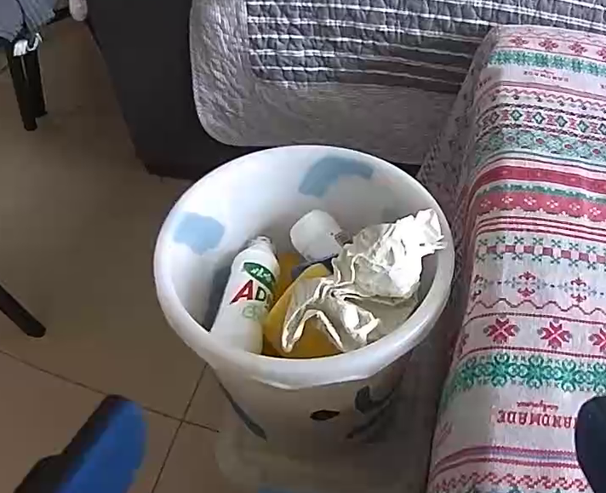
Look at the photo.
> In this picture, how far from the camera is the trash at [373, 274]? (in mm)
around 293mm
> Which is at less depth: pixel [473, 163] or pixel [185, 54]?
pixel [473, 163]
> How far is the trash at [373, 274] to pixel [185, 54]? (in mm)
around 499mm
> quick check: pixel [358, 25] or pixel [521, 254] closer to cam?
pixel [521, 254]
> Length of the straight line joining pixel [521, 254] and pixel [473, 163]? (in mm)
around 112mm
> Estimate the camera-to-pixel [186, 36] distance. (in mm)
around 636mm
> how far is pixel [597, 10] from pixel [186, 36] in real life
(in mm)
around 494mm
